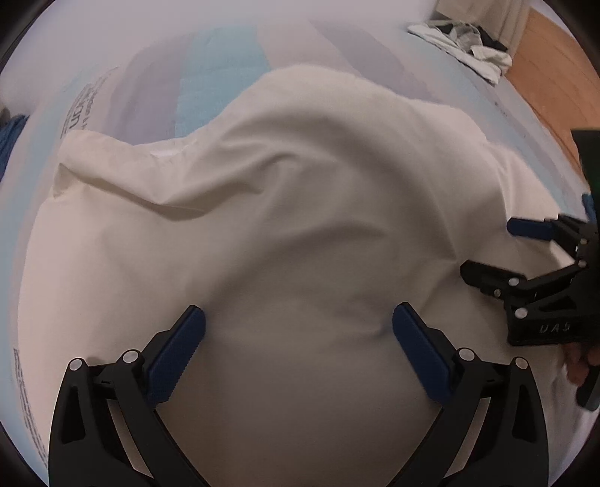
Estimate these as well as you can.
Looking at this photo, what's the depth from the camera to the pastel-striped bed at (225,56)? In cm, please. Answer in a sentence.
Seen from the camera, the pastel-striped bed at (225,56) lies at a depth of 29.2cm.

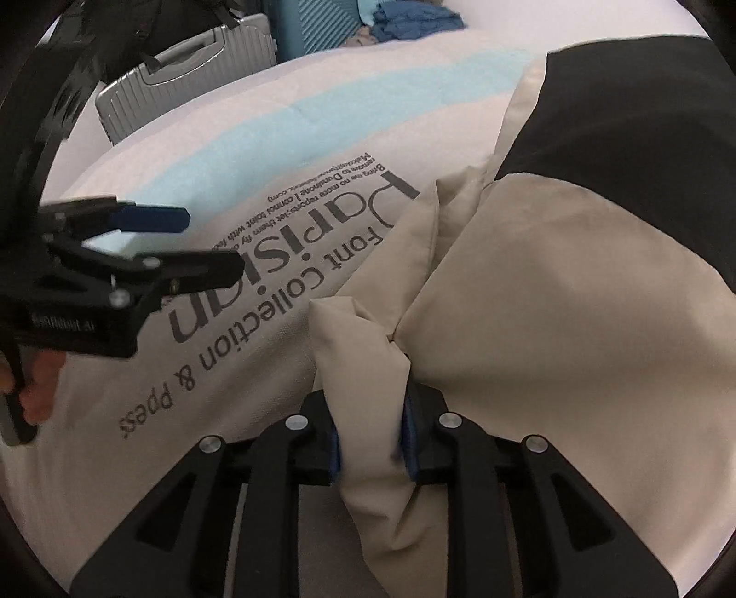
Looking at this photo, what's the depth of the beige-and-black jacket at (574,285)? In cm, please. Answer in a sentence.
Seen from the camera, the beige-and-black jacket at (574,285) lies at a depth of 7.7cm.

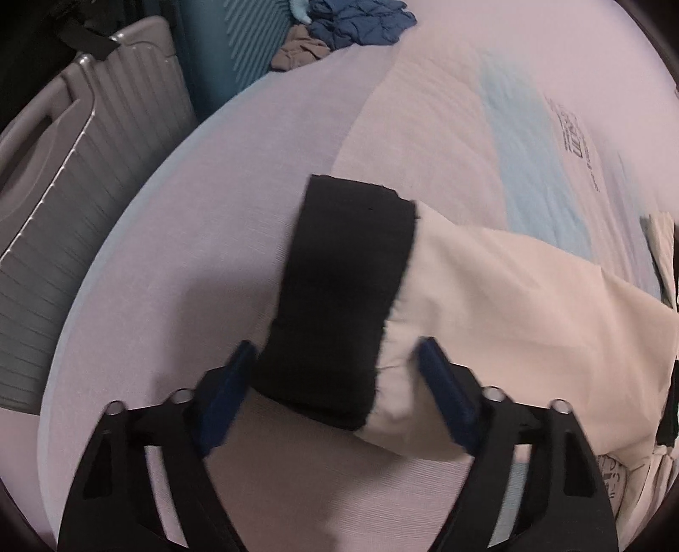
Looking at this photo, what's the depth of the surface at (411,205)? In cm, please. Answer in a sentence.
Seen from the camera, the surface at (411,205) lies at a depth of 10.3cm.

